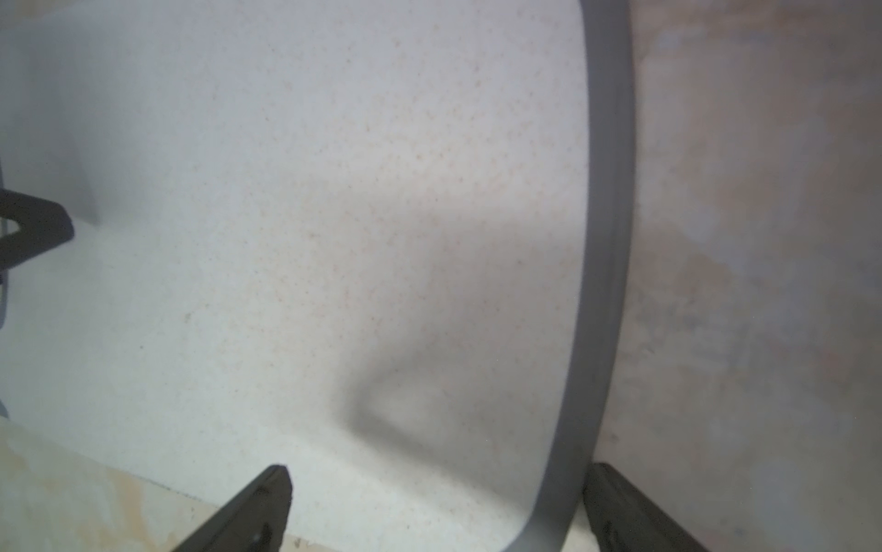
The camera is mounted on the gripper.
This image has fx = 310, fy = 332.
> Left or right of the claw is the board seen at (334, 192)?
It's left for the board seen at (334, 192).
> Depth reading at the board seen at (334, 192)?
Its depth is about 11 cm.
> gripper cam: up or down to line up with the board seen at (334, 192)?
Shift up.
